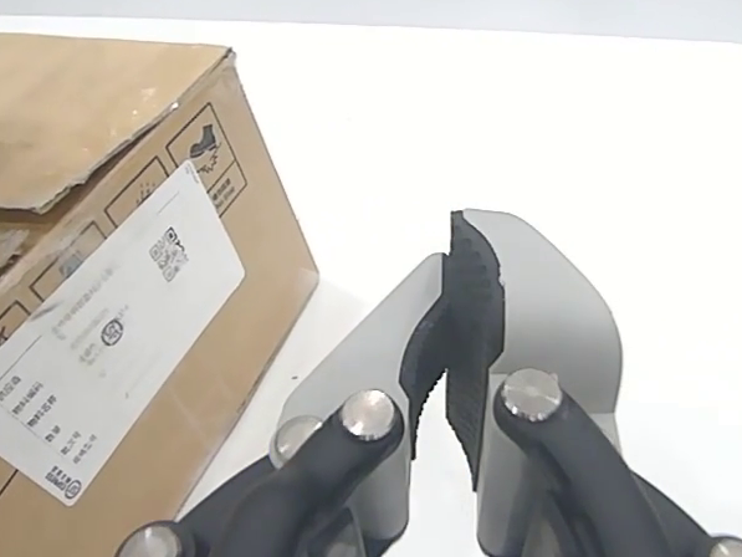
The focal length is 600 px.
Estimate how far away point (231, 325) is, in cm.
29.7
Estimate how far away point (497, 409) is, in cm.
8.7
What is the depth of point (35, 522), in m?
0.210
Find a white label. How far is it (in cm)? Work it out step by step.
Pixel: (62, 392)
Edge pixels: (4, 458), (226, 232)
Apparent size = sqrt((226 - 4)^2 + (458 - 232)^2) = 317 px
True size ≈ 12.1 cm
Distance = focal length * true size / apparent size = 600 * 12.1 / 317 = 22.9 cm
